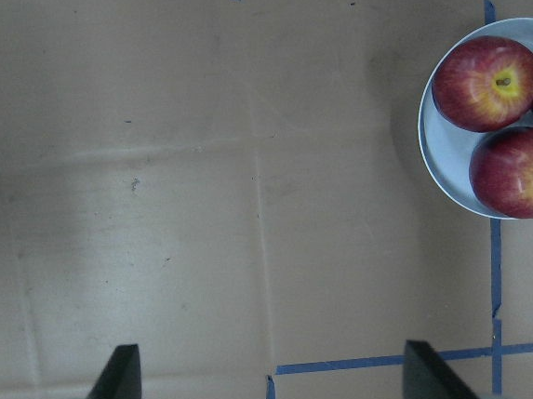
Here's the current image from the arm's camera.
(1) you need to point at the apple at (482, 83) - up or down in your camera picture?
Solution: up
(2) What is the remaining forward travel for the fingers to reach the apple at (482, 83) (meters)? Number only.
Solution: 0.195
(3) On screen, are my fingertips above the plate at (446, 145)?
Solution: no
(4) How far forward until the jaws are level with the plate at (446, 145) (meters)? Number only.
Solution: 0.260
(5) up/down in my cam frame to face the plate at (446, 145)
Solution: up
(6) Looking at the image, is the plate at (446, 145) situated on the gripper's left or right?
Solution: right
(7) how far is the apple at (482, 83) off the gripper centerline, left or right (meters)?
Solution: right 0.179
